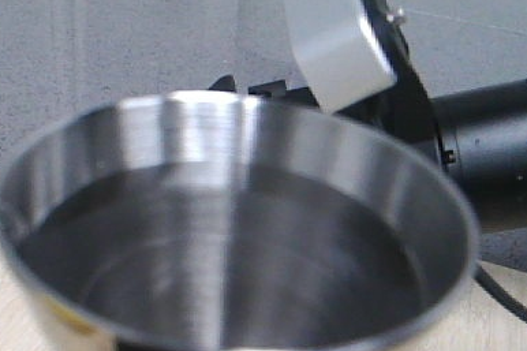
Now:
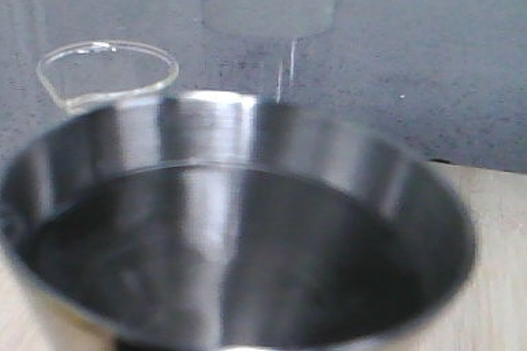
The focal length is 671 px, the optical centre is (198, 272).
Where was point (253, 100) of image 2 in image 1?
moved
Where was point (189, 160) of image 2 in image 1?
moved
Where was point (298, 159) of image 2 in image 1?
moved
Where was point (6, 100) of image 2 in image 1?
[39, 128]
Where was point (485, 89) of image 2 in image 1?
hidden
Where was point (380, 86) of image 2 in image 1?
hidden
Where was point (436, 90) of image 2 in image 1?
hidden
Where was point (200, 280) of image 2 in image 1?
moved
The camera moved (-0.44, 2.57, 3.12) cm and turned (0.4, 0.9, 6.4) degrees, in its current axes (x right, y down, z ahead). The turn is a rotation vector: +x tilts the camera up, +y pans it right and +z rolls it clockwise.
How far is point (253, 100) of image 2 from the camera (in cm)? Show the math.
Match in image 1: it moved, so can't triangulate
Depth ~ 9.4 cm
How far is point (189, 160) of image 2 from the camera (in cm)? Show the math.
Match in image 1: it moved, so can't triangulate
Depth ~ 9.5 cm
